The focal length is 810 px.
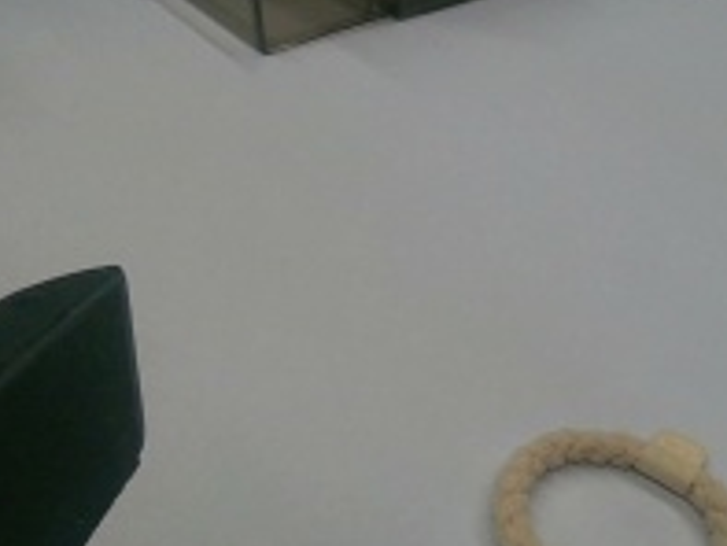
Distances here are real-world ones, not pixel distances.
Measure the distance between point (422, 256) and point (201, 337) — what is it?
7.6cm

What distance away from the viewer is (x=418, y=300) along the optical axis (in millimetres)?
249

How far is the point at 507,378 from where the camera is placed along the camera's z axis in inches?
8.80

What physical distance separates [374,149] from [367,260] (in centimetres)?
7.0

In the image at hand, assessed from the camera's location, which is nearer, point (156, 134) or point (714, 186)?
point (714, 186)

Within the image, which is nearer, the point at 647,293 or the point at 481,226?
the point at 647,293

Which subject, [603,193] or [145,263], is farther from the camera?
[603,193]

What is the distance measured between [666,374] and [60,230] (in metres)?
0.20

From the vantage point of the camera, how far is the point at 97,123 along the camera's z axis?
0.33 m

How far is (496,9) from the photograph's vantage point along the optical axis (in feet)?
1.41

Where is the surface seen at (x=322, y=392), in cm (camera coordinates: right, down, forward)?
(-1.0, 3.2, 22.0)

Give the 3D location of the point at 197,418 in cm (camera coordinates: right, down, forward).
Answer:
(-4.2, 3.7, 21.2)

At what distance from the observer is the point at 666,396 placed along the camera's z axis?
0.22 meters

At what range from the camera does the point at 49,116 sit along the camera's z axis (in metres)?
0.33

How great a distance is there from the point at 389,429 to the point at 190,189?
0.423 feet

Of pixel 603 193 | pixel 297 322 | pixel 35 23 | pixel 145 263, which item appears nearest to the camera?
pixel 297 322

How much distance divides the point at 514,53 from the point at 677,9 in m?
0.12

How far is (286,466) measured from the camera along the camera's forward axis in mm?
201

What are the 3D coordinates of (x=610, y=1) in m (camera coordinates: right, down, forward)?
(0.142, -0.156, 0.443)

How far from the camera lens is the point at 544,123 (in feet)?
1.11

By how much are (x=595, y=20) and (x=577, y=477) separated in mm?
305

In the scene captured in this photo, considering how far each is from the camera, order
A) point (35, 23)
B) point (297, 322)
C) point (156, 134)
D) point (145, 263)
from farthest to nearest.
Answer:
point (35, 23), point (156, 134), point (145, 263), point (297, 322)

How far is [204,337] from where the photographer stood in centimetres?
23.5
